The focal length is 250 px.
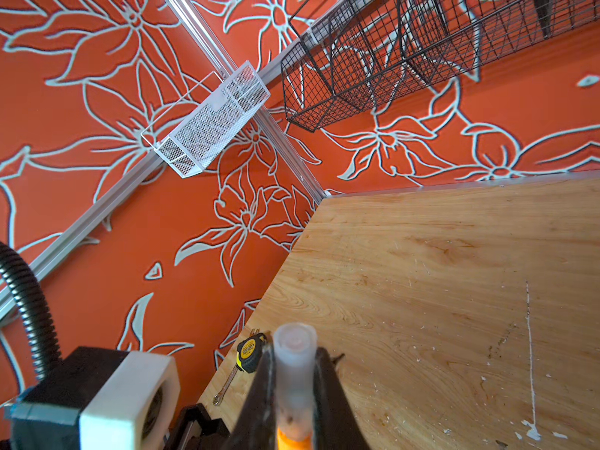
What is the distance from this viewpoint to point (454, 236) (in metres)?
0.47

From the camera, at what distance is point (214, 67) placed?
661 mm

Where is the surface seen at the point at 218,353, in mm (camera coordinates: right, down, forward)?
(-222, 323, 685)

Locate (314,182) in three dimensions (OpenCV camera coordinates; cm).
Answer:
(4.9, -13.6, 85.9)

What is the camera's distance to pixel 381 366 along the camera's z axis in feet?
1.34

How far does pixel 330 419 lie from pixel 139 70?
72.1 centimetres

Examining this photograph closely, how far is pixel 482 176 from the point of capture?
530 mm

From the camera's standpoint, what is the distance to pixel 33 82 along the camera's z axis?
1.476 ft

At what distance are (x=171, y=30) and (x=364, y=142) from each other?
536 millimetres

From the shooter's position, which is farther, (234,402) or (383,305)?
(234,402)

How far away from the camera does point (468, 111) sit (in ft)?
1.49

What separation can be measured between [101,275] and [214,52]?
1.854 feet

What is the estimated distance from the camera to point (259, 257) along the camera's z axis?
29.99 inches

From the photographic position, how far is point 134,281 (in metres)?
0.56

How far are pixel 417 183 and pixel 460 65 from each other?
27.1cm

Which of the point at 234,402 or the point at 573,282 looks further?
the point at 234,402

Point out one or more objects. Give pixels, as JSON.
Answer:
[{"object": "clear plastic cap", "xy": [294, 362]}]

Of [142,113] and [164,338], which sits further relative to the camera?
[164,338]
